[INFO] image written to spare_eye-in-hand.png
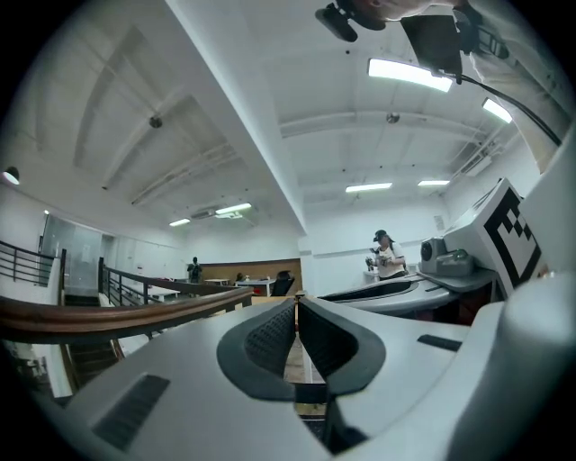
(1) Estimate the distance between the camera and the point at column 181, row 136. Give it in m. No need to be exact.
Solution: It's about 1.9 metres away.
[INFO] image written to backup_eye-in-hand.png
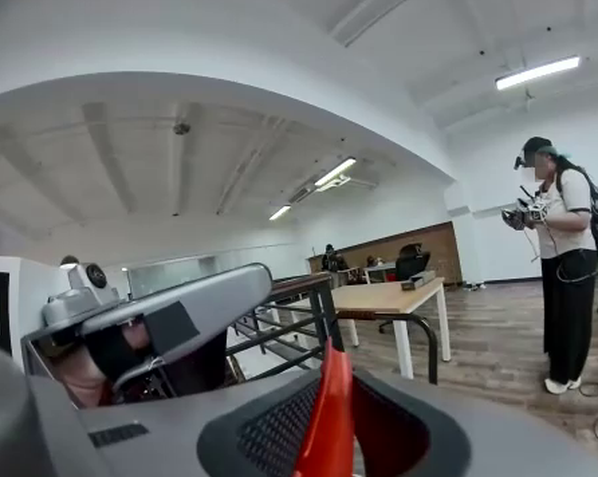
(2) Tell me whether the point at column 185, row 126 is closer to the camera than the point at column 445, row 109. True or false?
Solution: True
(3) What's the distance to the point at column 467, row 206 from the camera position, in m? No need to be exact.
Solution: It's about 3.0 metres away.
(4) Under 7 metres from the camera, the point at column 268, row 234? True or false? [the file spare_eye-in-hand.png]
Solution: True
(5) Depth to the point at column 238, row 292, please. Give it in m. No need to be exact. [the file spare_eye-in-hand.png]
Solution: Somewhere near 0.7 metres.
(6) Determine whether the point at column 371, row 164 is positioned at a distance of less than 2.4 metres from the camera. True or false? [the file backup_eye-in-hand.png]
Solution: False
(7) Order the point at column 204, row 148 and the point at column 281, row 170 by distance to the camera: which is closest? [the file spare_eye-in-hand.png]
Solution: The point at column 281, row 170 is closer to the camera.
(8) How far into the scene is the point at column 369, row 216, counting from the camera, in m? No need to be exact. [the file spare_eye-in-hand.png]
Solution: Depth: 4.3 metres.
